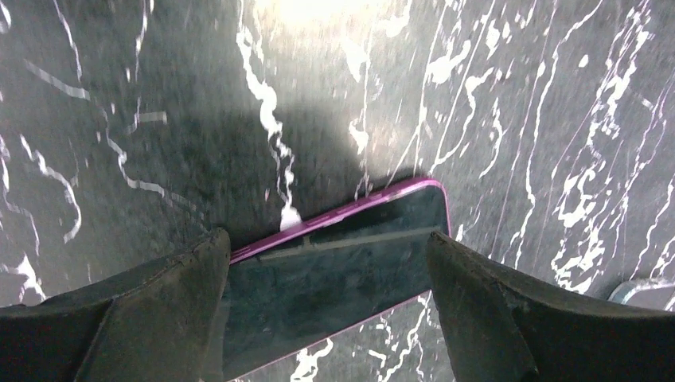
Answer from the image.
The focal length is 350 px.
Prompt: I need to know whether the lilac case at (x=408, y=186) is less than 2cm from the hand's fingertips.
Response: No.

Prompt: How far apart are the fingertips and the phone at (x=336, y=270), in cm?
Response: 2.8cm.

